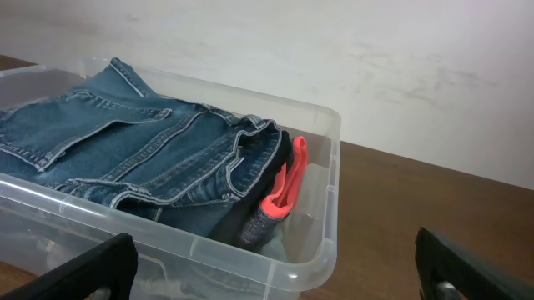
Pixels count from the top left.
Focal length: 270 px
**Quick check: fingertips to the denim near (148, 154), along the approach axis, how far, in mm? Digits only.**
156

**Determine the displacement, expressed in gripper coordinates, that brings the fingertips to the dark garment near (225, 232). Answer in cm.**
3.3 left, then 8.4 down, then 10.2 forward

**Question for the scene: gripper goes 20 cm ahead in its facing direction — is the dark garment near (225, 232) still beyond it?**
No

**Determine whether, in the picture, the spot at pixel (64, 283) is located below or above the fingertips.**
Below

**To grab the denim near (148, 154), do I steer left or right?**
left

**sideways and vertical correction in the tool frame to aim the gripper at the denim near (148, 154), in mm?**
110 left, then 39 down

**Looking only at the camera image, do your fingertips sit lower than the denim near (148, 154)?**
Yes

